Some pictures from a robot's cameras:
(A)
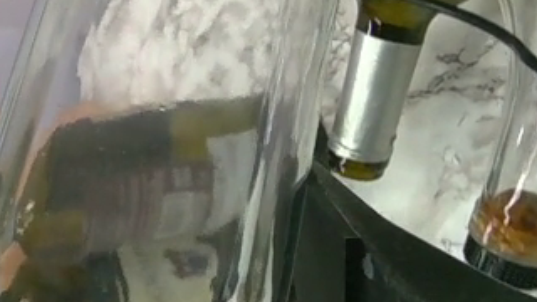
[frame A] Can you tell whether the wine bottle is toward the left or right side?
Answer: left
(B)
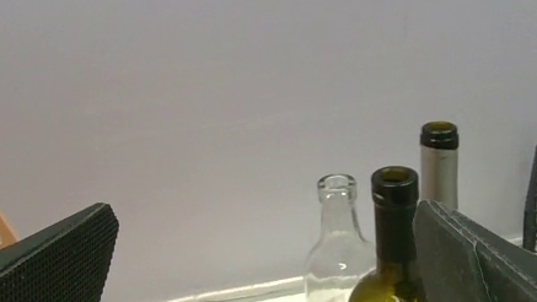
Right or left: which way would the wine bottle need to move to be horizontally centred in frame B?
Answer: left
